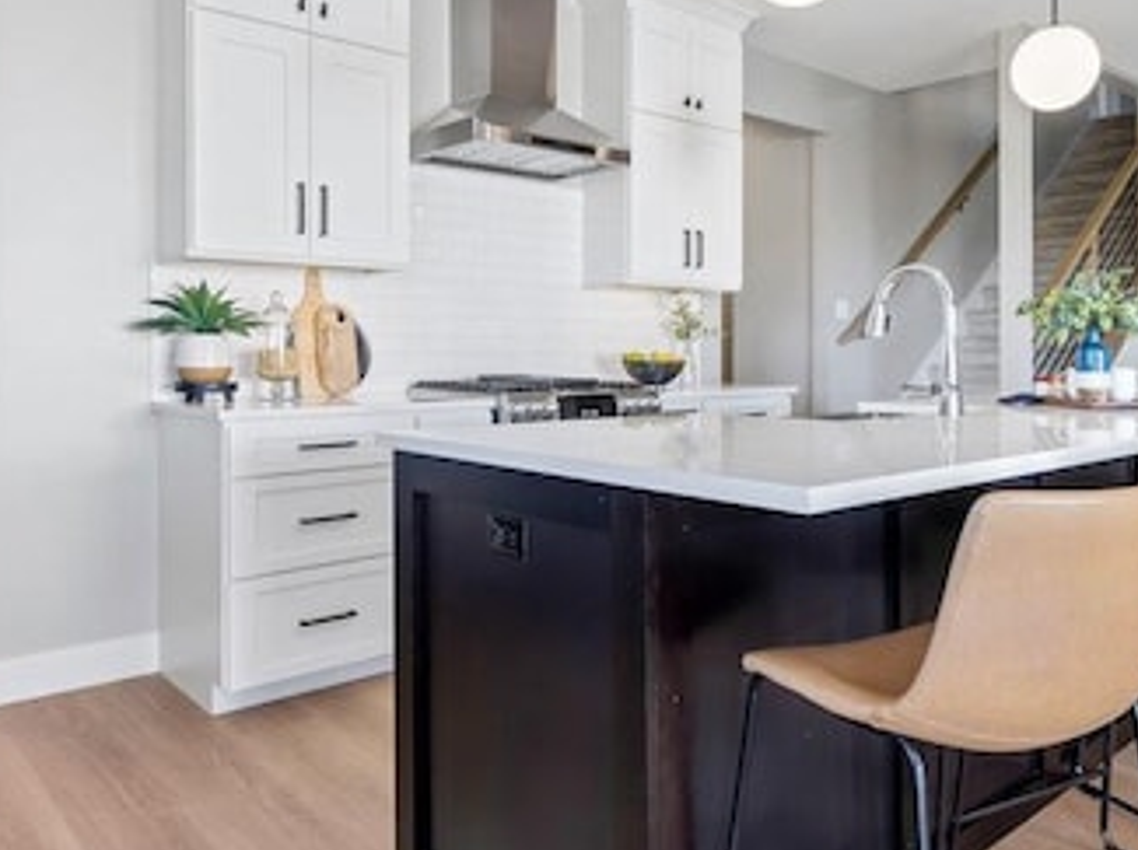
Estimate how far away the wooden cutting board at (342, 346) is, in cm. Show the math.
Edges: (337, 304), (341, 399)
Real span ≈ 32.3 cm
Span in pixels = √((341 - 337)² + (399 - 304)²) = 95 px
Focal length ≈ 1030 px
Depth = focal length · real span / span in pixels = 1030 · 32.3 / 95 = 350.2 cm
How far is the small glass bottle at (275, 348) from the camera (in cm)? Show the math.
Edges: (272, 291), (281, 405)
Real span ≈ 38.6 cm
Span in pixels = √((281 - 272)² + (405 - 291)²) = 114 px
Depth = focal length · real span / span in pixels = 1030 · 38.6 / 114 = 348.8 cm
